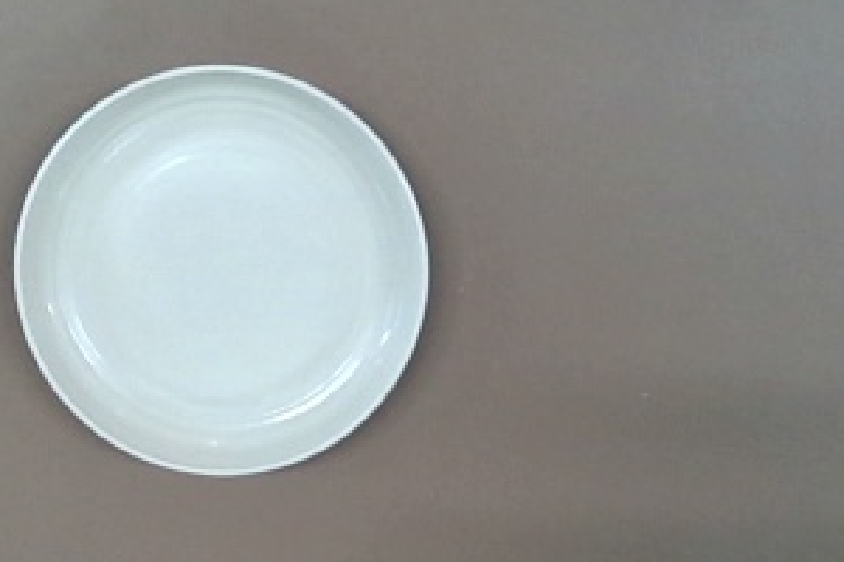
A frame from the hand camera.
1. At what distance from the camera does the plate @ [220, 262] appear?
The plate @ [220, 262] sits 54.1 cm from the camera.
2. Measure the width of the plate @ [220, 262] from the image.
The plate @ [220, 262] is approximately 19.9 cm in width.
